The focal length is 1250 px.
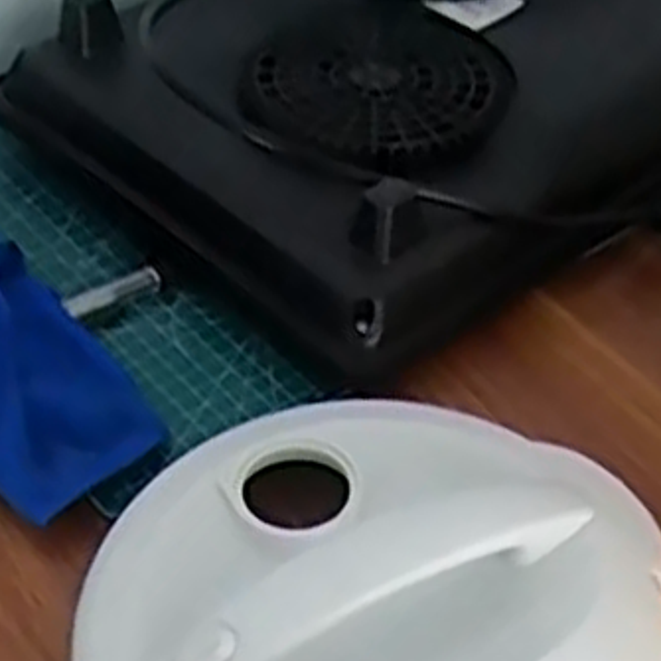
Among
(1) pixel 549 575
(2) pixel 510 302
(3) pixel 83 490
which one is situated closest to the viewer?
(1) pixel 549 575

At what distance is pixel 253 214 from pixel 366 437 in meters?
0.144

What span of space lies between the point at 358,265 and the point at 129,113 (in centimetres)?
17.7

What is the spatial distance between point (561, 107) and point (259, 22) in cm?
15.1

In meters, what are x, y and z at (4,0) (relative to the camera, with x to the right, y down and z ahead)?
(-0.209, -0.210, 0.830)

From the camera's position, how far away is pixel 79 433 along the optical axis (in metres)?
0.493

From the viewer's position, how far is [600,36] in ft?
2.082

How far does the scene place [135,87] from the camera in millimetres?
641

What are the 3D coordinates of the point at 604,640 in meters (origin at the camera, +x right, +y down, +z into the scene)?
(0.090, 0.101, 0.401)

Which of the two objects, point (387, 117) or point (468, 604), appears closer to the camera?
point (468, 604)

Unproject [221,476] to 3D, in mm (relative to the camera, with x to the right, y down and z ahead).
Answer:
(-40, 54, 458)

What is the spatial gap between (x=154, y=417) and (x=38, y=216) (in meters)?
0.164

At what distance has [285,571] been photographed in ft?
1.310

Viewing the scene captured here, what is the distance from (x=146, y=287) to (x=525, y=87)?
199 millimetres

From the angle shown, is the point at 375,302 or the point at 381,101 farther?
the point at 381,101

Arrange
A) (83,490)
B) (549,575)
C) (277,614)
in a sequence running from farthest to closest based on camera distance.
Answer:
(83,490), (549,575), (277,614)

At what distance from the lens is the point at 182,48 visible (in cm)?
57.5

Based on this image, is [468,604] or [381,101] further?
[381,101]

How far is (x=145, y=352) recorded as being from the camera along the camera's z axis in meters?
0.552

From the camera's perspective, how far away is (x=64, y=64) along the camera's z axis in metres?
0.634

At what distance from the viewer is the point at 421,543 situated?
1.324 feet

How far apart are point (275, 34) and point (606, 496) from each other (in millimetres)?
288

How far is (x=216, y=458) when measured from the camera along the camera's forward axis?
0.469 m
